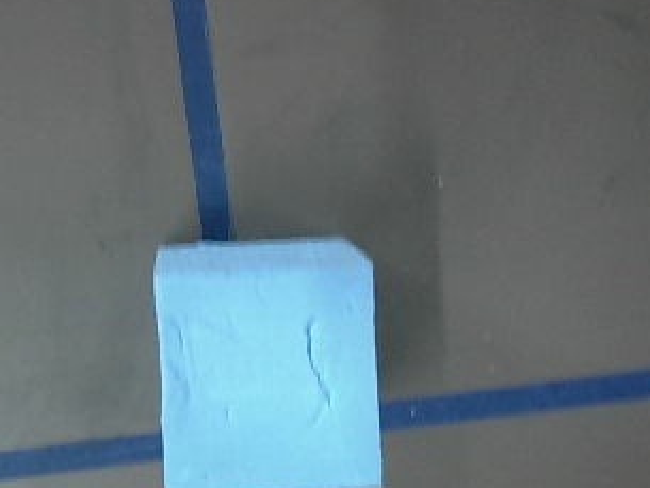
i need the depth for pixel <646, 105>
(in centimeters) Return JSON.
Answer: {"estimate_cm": 32.2}
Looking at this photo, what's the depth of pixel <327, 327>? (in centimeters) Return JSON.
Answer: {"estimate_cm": 25.8}
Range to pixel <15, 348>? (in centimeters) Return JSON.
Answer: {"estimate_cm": 30.7}
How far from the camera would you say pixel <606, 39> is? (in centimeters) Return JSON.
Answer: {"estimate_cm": 31.8}
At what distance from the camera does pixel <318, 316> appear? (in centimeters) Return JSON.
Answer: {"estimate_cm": 25.8}
